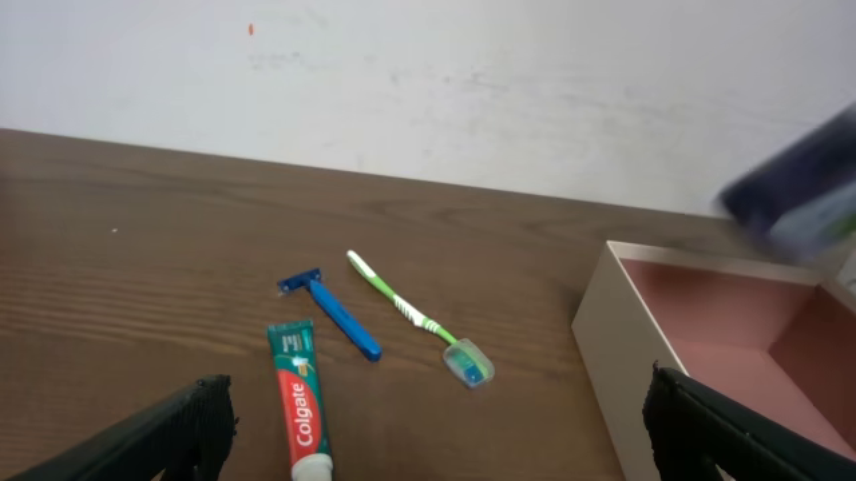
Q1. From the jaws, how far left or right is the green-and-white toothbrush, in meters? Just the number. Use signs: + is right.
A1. +0.027

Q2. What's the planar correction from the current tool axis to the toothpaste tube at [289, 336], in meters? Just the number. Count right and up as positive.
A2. -0.104, -0.131

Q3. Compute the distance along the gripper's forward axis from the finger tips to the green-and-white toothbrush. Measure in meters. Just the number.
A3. 0.177

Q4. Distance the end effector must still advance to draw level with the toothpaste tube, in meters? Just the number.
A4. 0.185

